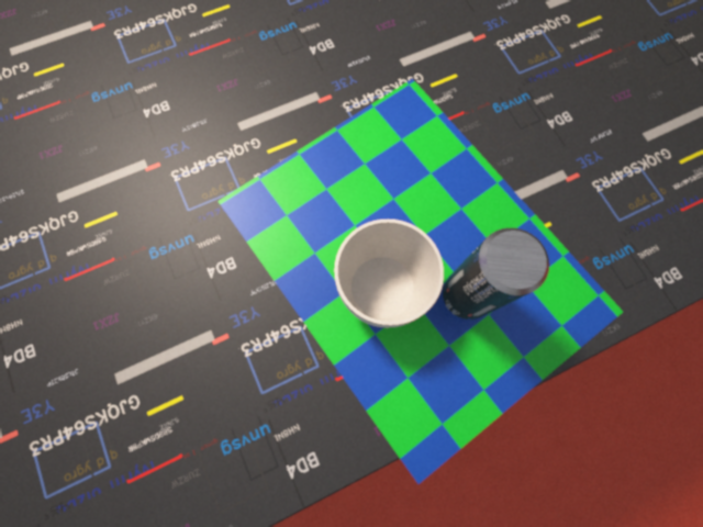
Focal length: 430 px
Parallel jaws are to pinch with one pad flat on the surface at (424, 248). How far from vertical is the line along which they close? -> 86°
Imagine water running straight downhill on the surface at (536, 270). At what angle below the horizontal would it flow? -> 0°
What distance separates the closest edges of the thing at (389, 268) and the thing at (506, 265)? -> 0.5 inches
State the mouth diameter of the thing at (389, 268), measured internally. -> 3.6 inches
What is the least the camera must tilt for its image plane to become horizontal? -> 16°
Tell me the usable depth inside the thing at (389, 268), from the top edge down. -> 2.7 inches
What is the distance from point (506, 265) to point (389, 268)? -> 6.1 inches
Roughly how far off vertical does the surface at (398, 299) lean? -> 90°
